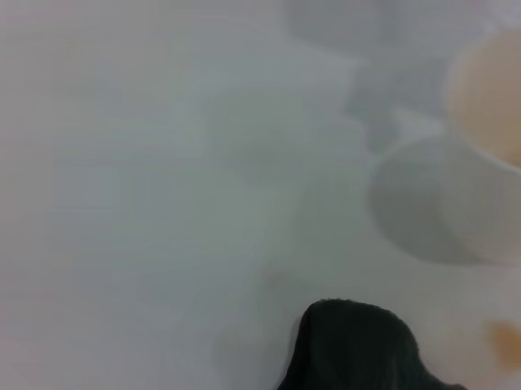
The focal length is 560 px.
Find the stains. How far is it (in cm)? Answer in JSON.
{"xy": [508, 343], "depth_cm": 23.1}
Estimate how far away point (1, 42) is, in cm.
36.9
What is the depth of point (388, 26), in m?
0.328
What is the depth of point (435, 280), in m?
0.249
